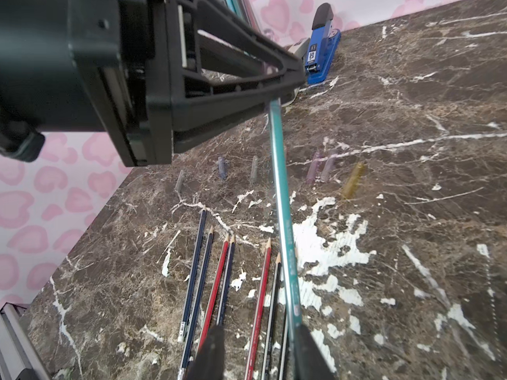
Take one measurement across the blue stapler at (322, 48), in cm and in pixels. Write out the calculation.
Actual size ~ 14.6 cm
Edges: (315, 83), (331, 8)
Size in the image = sqrt((331 - 315)**2 + (83 - 8)**2) = 77 px
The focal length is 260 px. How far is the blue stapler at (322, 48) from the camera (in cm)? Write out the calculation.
Distance from the camera = focal length * actual size / size in the image = 260 * 14.6 / 77 = 49.3 cm
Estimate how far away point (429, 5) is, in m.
0.457
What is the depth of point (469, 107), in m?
0.299
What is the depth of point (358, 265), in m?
0.256
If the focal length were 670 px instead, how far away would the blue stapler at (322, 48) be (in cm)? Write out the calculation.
Distance from the camera = focal length * actual size / size in the image = 670 * 14.6 / 77 = 127.0 cm
